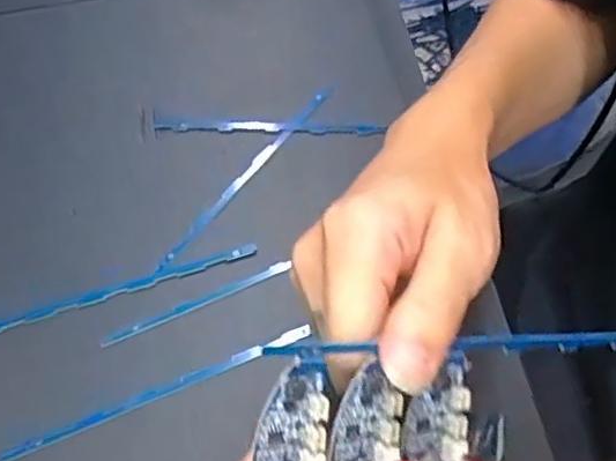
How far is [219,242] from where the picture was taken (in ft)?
1.213

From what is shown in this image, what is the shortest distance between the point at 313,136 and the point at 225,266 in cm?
9.2

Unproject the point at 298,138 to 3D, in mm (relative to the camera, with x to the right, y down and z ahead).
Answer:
(-5, -52, 399)

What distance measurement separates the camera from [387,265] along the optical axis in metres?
0.235

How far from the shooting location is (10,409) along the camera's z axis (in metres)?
0.375

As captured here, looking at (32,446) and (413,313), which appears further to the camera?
(32,446)

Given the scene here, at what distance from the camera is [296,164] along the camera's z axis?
0.392 metres

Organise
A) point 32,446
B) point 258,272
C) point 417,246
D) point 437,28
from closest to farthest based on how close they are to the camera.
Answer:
point 417,246
point 32,446
point 258,272
point 437,28

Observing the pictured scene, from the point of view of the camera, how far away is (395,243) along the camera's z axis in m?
0.237

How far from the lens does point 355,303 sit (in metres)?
0.229

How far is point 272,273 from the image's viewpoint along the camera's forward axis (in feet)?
1.186

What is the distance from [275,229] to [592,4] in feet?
0.633

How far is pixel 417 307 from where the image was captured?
0.725ft

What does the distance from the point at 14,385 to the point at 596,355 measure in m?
0.311

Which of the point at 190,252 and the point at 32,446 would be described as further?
the point at 190,252

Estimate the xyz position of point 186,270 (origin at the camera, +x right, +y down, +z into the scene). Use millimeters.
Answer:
(-62, 21, 364)

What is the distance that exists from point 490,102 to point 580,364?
0.559ft

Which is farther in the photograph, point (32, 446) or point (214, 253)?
point (214, 253)

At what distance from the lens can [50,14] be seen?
0.455 m

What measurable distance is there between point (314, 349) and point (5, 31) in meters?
0.348

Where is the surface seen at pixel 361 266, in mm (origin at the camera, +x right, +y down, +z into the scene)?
(17, 12, 230)

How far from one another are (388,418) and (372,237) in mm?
58

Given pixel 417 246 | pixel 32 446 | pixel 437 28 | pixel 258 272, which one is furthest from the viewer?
pixel 437 28
